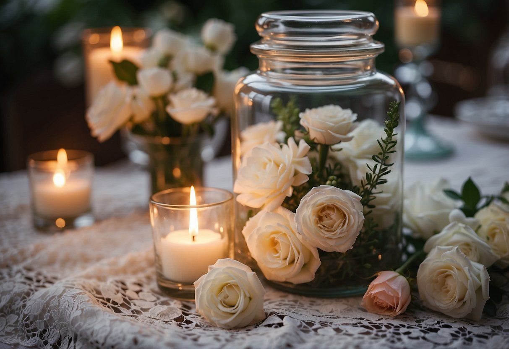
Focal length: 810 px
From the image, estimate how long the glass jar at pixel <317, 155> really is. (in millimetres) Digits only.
247
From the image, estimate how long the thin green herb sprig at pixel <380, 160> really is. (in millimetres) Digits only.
99
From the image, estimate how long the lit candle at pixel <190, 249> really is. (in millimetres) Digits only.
84
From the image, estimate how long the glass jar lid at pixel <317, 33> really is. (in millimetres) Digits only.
101
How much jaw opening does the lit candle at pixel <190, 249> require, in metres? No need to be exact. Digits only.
0.05
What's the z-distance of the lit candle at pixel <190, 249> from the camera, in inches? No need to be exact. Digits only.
28
